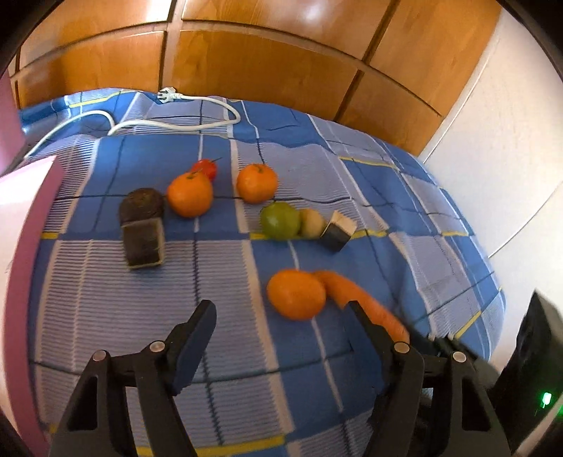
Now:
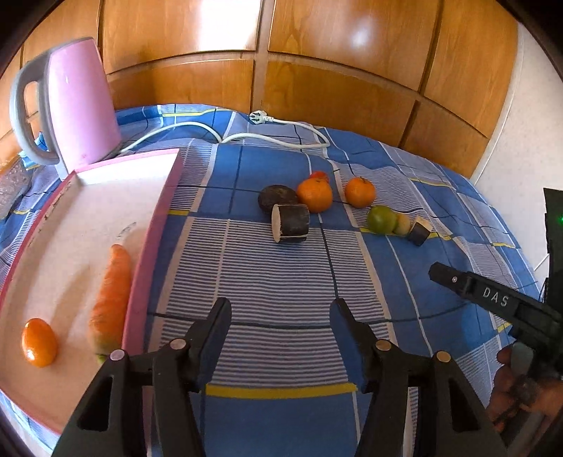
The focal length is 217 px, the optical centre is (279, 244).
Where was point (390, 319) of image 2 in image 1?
[276, 368]
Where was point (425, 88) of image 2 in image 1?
[371, 57]
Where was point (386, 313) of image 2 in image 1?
[271, 360]
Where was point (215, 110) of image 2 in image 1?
[120, 93]
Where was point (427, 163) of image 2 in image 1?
[366, 138]
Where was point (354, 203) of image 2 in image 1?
[248, 197]
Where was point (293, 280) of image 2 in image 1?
[147, 321]
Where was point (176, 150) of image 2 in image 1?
[53, 157]
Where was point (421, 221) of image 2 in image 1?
[339, 220]
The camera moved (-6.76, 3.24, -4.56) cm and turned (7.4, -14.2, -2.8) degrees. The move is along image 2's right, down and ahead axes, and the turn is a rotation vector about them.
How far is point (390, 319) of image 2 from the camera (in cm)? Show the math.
Same point in image 1: (276, 368)
Lens distortion: too large to triangulate
Depth: about 15.3 cm
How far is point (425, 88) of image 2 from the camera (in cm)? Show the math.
Same point in image 1: (371, 57)
Lens distortion: too large to triangulate
Depth: about 33.6 cm
